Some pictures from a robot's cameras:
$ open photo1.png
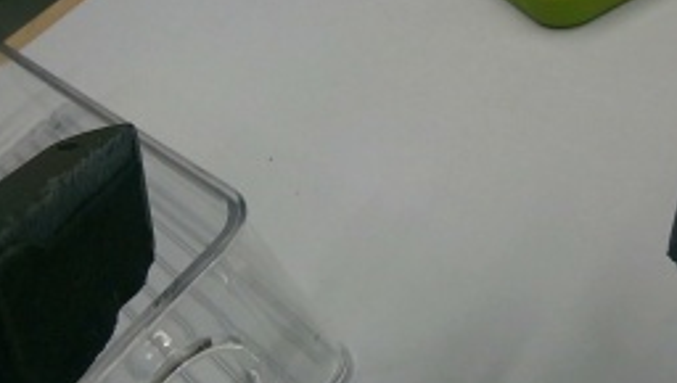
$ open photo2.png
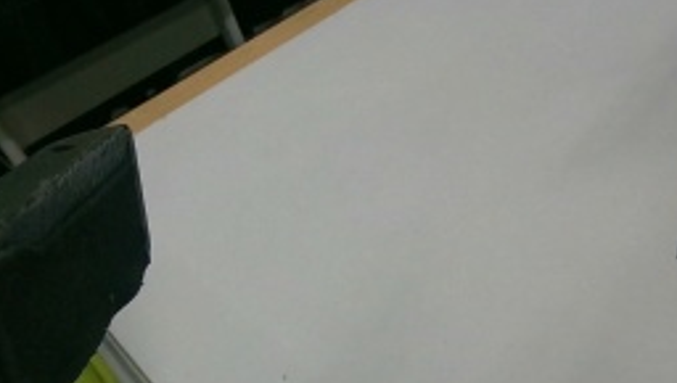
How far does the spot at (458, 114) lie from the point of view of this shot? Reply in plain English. That's 35.3 centimeters.
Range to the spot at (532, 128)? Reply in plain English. Close to 32.1 centimeters.
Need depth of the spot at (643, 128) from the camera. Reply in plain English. Close to 29.4 centimeters.
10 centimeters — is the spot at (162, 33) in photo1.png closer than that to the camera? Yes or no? no
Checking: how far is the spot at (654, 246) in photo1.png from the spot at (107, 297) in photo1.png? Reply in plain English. They're about 14.4 centimeters apart.
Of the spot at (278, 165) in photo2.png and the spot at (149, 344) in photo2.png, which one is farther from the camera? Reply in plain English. the spot at (278, 165) in photo2.png
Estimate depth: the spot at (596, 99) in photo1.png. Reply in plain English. 19.9 centimeters or so.
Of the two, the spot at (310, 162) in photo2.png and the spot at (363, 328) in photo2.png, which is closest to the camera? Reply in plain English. The spot at (363, 328) in photo2.png.
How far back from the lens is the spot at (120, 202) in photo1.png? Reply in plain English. Depth: 8.7 centimeters.
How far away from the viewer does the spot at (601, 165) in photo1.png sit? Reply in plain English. 18.1 centimeters from the camera.
